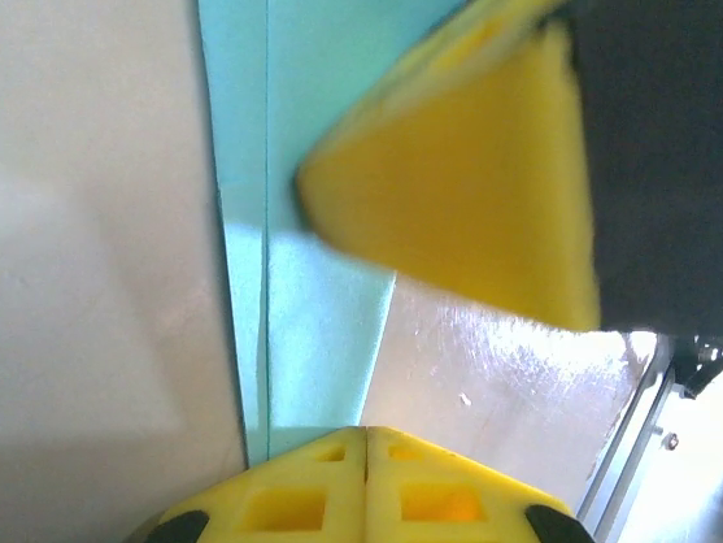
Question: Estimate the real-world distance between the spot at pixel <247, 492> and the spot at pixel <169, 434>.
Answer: 0.013 m

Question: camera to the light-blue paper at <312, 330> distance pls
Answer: 0.083 m

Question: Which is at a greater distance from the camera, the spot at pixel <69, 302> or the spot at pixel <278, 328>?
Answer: the spot at pixel <278, 328>

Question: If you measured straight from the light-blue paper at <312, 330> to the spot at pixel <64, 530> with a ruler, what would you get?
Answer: 0.042 m

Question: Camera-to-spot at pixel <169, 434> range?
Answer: 0.069 m

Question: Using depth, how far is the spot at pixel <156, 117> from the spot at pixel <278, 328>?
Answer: 0.035 m

